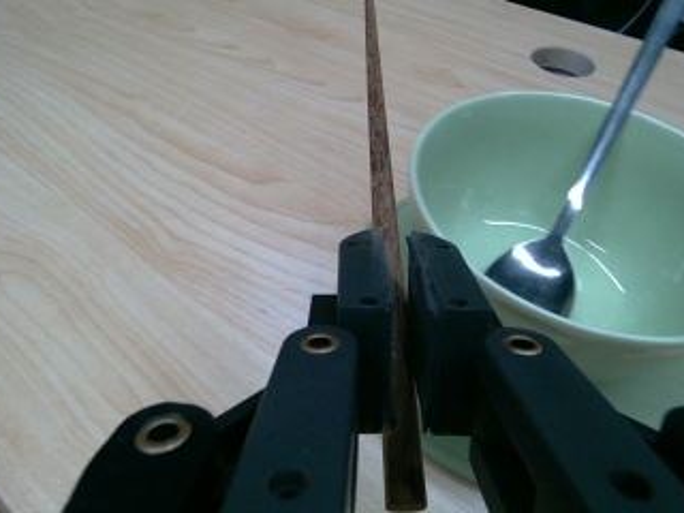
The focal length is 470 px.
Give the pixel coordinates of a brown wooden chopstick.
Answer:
(381, 161)

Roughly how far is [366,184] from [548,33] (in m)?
0.267

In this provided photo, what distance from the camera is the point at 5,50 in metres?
0.352

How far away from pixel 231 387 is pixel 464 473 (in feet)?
0.295

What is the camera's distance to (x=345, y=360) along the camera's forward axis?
0.223 ft

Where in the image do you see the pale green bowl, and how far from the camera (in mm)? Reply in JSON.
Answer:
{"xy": [653, 193], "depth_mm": 186}

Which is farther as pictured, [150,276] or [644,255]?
[150,276]

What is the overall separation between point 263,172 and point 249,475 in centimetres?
22.8

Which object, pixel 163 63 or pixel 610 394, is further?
pixel 163 63

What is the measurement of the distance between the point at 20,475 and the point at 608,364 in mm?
190

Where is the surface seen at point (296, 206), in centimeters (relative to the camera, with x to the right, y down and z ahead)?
(-2.4, -2.6, 24.6)

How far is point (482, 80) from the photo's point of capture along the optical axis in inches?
13.35

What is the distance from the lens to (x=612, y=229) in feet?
0.664

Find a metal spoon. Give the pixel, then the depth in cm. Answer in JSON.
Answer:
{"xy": [573, 201], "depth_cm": 18.6}

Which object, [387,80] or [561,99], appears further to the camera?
[387,80]

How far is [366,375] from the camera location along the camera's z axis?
7.9cm

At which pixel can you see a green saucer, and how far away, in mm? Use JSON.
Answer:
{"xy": [674, 385], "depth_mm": 177}

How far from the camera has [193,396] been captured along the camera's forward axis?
0.578 feet

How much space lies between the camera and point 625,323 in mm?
188

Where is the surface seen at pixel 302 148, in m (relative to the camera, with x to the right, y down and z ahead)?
(-0.024, -0.065, 0.279)

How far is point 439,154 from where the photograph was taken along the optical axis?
0.595 ft
